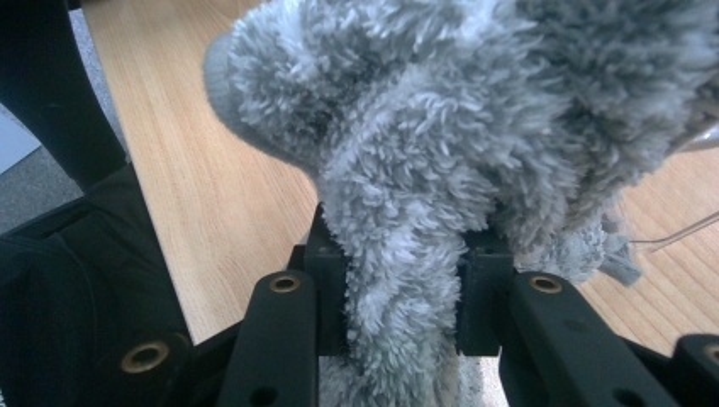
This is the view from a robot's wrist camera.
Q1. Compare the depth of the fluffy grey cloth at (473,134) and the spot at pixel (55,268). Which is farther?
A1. spot at pixel (55,268)

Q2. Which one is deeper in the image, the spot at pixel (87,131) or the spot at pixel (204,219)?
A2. spot at pixel (87,131)

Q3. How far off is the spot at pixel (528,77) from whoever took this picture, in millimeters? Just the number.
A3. 64

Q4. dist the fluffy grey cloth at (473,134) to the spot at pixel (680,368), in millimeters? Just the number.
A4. 48

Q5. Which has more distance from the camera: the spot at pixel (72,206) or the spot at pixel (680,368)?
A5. spot at pixel (72,206)

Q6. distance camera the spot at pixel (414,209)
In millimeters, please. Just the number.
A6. 72

